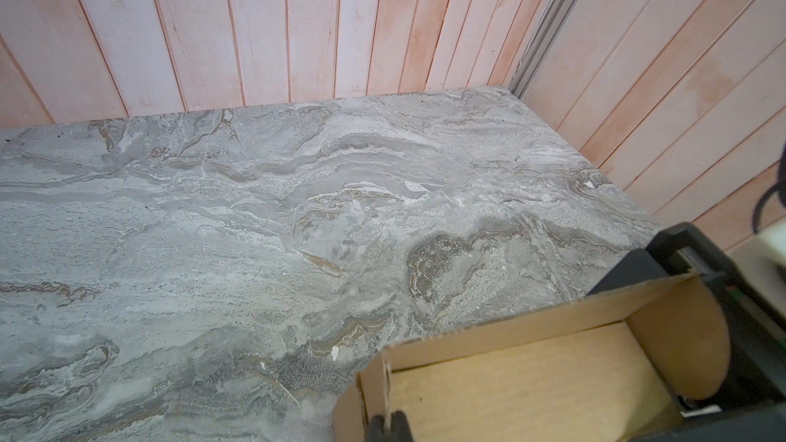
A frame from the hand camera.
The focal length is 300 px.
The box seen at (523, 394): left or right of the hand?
Right.
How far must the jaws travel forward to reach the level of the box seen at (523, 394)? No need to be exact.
Approximately 3 centimetres.
